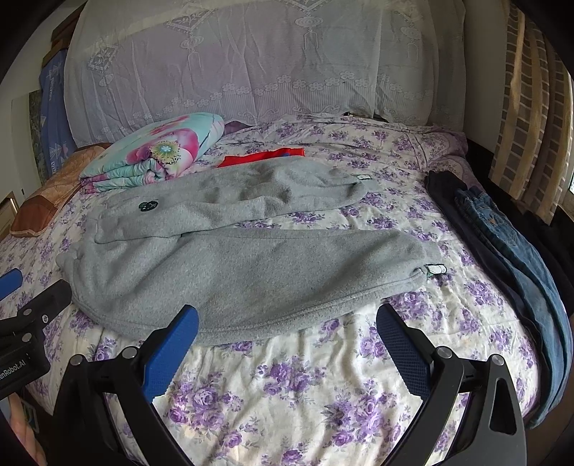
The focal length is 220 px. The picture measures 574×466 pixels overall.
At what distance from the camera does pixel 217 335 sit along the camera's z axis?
0.214 metres

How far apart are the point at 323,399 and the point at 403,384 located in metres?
0.091

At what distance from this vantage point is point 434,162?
24.33 inches

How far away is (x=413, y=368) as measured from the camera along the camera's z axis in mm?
67

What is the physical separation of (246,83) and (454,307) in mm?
913

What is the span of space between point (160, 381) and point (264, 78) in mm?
889

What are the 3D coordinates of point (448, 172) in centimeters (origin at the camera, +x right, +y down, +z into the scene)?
(53.5, -24.0, 57.0)

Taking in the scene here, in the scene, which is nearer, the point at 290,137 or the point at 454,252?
the point at 454,252

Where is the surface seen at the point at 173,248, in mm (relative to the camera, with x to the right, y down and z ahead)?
(-190, 7, 330)

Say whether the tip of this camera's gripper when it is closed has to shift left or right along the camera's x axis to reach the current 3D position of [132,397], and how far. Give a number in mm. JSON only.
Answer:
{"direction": "left", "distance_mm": 48}

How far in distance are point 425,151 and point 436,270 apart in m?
0.550

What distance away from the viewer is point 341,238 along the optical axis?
1.142 ft

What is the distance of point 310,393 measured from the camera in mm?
180

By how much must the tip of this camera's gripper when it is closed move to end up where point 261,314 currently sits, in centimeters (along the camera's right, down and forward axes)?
(-3.2, 4.5, 12.0)

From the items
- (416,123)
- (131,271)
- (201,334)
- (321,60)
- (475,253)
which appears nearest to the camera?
(201,334)

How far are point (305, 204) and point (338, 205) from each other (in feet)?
0.243

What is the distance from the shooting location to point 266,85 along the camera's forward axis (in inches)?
26.29

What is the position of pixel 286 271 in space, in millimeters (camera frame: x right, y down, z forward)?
(-3, 37, 301)

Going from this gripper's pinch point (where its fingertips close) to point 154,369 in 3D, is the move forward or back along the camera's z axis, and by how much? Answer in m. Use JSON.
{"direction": "back", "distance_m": 0.068}

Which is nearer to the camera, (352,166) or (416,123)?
(352,166)

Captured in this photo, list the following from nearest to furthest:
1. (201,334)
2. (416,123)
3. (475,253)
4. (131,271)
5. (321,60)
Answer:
(201,334) → (131,271) → (475,253) → (321,60) → (416,123)

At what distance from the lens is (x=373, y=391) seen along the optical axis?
17.7 centimetres

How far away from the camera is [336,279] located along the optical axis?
0.286 metres

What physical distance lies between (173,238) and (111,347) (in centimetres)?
20.9

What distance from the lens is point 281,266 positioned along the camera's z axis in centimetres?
30.9

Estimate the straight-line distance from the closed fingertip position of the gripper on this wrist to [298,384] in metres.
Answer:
0.118

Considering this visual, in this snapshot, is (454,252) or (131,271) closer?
(131,271)
